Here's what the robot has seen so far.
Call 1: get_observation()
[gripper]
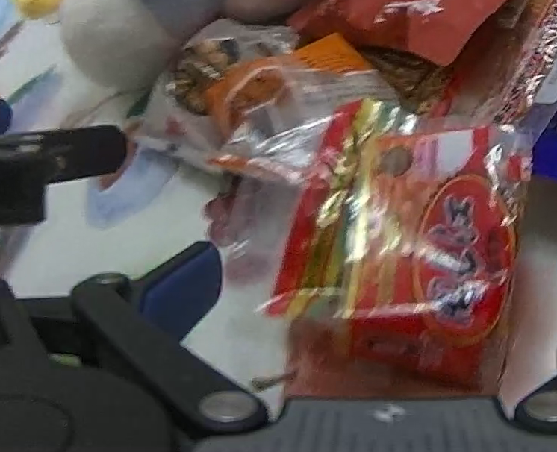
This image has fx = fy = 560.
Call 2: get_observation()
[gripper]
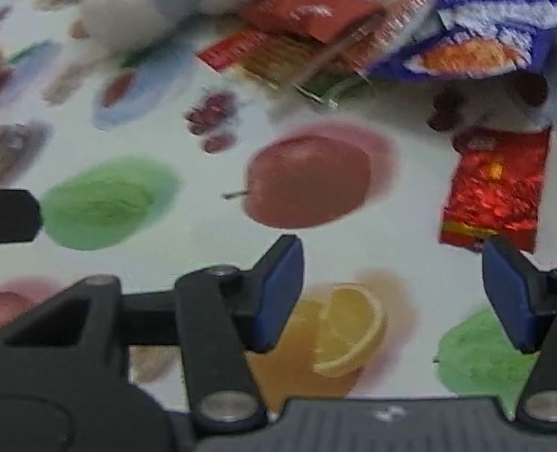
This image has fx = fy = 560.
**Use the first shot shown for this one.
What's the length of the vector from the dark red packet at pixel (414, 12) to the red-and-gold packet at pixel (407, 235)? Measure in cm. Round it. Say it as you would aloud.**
Eleven centimetres

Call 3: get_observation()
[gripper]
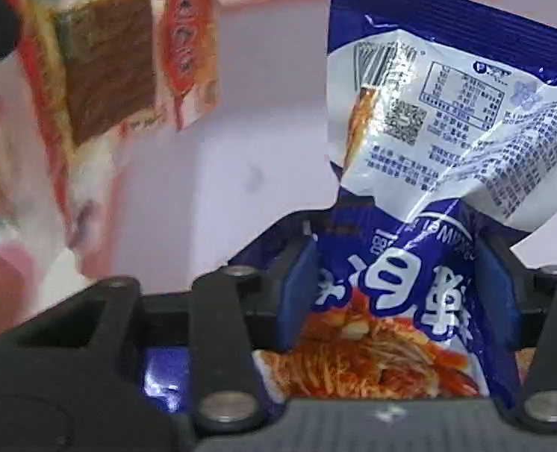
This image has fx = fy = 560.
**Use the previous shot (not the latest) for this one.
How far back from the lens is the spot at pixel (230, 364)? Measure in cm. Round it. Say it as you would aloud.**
Seven centimetres

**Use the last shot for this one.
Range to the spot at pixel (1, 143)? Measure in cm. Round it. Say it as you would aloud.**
Forty-six centimetres

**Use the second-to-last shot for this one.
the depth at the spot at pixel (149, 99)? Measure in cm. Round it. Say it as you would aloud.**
Forty-four centimetres

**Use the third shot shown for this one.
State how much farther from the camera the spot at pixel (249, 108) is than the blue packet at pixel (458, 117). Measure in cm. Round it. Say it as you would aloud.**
Twenty-eight centimetres

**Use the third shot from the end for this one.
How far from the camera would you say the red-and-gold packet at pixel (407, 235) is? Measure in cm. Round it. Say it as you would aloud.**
Eighteen centimetres

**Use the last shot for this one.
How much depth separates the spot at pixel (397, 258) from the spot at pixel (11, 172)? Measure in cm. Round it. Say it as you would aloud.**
Thirty-one centimetres

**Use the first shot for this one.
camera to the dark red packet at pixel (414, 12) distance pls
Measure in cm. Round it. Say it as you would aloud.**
Twenty-two centimetres

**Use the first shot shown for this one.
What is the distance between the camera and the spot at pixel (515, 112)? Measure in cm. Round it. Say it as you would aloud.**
Nineteen centimetres

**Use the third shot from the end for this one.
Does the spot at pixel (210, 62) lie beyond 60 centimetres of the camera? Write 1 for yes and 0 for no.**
0

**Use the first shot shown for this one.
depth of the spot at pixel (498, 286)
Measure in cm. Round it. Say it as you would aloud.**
Sixteen centimetres

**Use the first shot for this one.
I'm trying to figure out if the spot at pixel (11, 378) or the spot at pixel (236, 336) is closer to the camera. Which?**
The spot at pixel (11, 378)

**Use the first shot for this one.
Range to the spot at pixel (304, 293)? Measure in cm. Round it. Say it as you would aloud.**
Nineteen centimetres

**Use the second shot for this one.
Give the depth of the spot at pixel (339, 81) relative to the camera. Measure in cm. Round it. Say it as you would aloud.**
Thirty-nine centimetres

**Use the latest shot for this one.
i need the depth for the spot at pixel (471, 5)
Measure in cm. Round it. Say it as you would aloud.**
Fourteen centimetres

